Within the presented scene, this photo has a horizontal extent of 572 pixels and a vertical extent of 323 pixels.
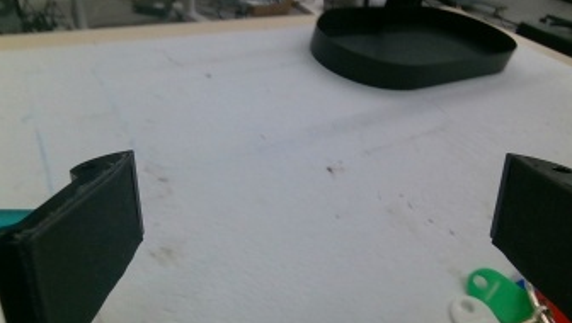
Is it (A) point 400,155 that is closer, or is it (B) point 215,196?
(B) point 215,196

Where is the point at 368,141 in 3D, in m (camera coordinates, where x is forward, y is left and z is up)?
(0.303, -0.067, 0.016)

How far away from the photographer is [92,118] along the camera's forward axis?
0.269m

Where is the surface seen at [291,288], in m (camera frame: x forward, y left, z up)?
(0.192, -0.003, -0.065)

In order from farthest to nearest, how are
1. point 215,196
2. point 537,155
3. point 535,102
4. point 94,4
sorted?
point 94,4 > point 535,102 > point 537,155 > point 215,196

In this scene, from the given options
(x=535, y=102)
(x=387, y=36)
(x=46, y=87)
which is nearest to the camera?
(x=46, y=87)

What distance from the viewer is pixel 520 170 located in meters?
0.087

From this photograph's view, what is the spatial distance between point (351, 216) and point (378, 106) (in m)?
0.151

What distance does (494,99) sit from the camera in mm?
406

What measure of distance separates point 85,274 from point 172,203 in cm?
15.8

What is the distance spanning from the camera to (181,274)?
7.35 inches

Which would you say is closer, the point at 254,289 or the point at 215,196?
the point at 254,289

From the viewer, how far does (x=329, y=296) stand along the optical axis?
0.627 feet

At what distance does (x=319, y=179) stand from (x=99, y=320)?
153mm

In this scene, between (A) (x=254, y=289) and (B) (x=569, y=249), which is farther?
(A) (x=254, y=289)

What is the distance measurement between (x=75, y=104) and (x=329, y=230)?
0.699 ft

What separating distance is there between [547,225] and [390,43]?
448 millimetres

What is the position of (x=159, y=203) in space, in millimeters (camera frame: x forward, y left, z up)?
(219, 75, -25)

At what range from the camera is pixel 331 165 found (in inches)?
10.68

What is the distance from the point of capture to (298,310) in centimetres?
18.3

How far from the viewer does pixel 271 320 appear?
0.579 ft

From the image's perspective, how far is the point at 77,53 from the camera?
1.112 feet

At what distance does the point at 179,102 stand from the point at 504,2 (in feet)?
13.830
